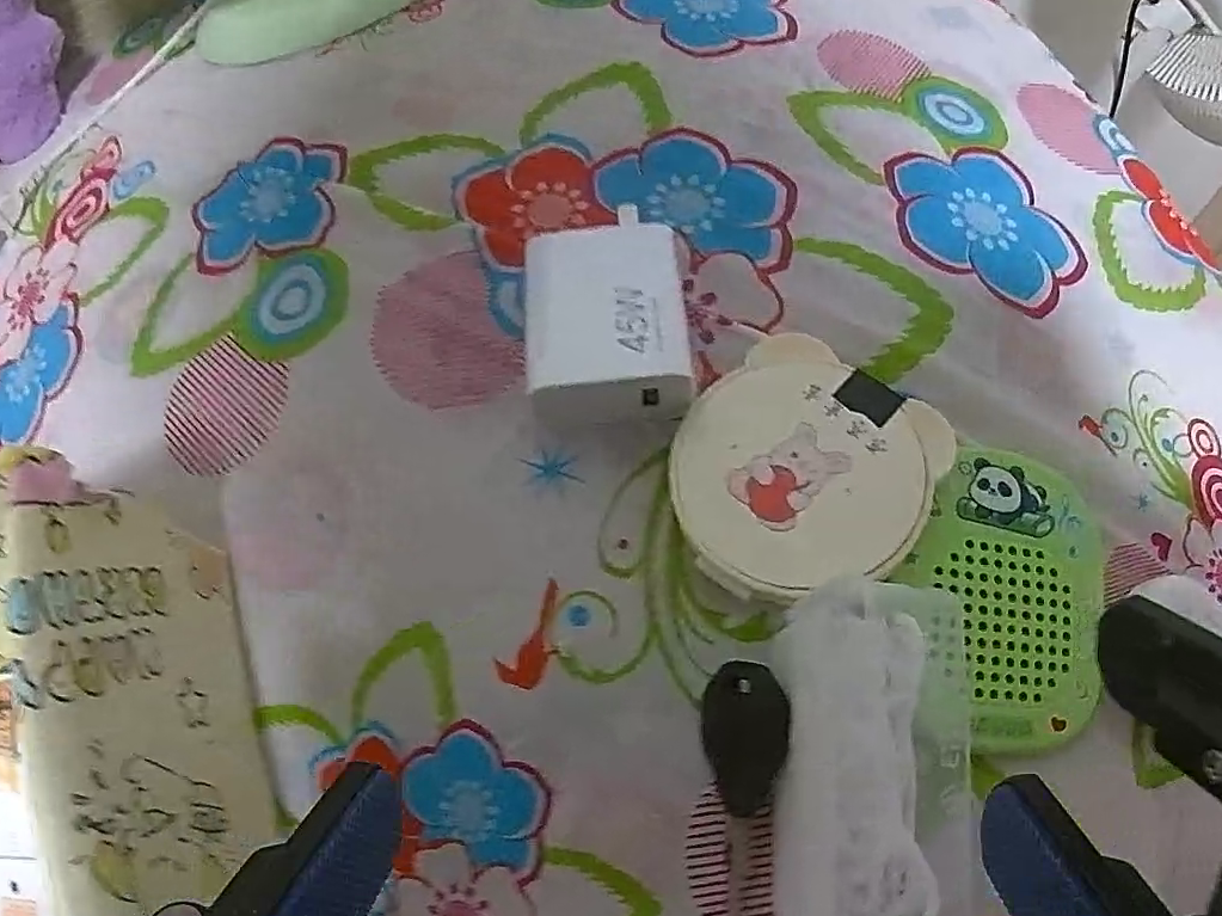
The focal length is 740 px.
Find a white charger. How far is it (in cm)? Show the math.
Location: (609, 329)
Edges: (525, 326), (685, 310)
Apparent span = √((685 − 525)² + (326 − 310)²) = 161 px
Actual span ≈ 4.6 cm
Distance from the camera = focal length × actual span ÷ apparent span = 740 × 4.6 ÷ 161 = 21.1 cm
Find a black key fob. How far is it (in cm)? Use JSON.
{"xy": [744, 731], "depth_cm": 17.7}
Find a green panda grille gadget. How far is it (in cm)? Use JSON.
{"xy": [1021, 615], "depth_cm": 19.7}
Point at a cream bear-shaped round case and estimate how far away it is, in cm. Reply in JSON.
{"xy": [798, 493], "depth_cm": 19.8}
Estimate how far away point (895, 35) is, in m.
0.277
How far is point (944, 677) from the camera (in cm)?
17.5
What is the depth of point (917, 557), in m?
0.200
